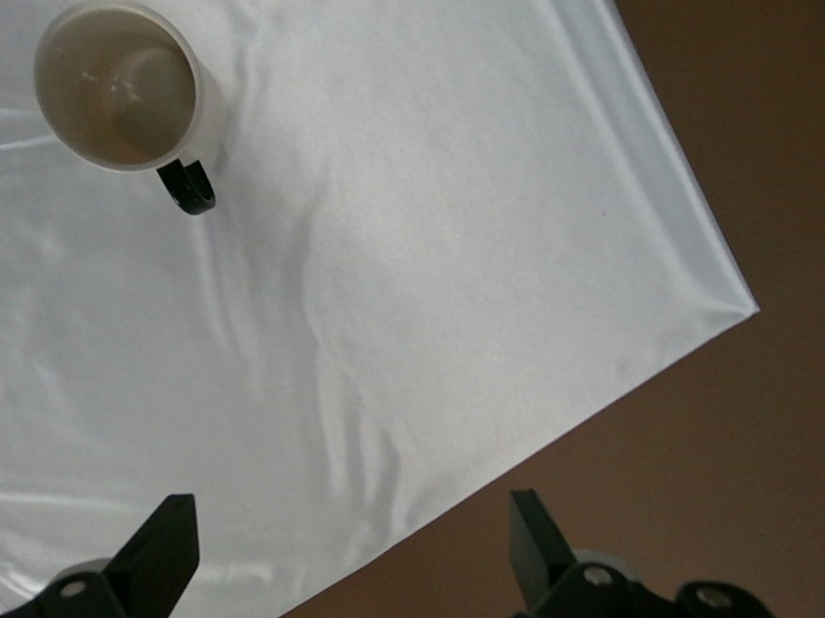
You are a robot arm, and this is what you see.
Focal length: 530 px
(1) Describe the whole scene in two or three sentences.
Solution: A white mug with a black handle sits on a shiny, slightly wrinkled white cloth, seen from above. The cloth lies over a plain brown surface, with one corner pointing to the right. Two black gripper fingers reach in from the bottom edge of the photo.
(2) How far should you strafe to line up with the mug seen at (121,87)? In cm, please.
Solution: Around 17.8 cm to the left.
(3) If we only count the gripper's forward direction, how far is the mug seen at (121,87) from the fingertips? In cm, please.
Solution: Around 23.6 cm to go.
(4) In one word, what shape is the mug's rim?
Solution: Round
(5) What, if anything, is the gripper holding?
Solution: Nothing; it is empty
